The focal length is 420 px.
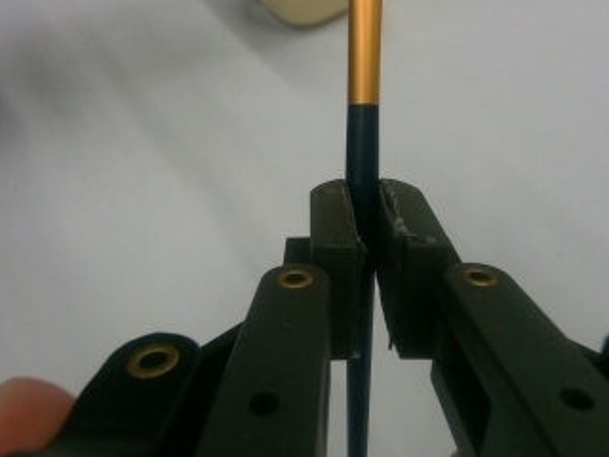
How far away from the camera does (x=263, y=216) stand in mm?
207

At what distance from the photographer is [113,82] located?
0.878ft

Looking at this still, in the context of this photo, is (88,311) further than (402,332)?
Yes

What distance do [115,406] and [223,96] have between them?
22.9 centimetres

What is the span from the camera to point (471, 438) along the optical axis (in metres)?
0.062

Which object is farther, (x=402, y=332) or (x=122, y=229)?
(x=122, y=229)

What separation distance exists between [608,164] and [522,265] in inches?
3.42

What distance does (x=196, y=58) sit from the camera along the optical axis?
277 millimetres

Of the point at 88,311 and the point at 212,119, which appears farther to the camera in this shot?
the point at 212,119

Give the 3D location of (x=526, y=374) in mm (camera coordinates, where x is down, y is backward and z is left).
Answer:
(18, -49, -27)

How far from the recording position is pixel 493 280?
0.069 metres

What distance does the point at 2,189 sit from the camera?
0.227 m

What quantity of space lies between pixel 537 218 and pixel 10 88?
319mm

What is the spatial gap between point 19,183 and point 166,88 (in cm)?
9.7

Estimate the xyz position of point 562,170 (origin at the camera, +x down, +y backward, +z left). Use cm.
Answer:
(-3.1, -21.2, -13.8)

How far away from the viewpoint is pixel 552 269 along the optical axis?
182 mm

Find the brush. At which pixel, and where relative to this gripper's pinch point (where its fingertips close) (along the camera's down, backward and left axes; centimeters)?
(364, 58), offset (-4.1, 2.9, 0.4)

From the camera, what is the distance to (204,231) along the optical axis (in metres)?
0.204
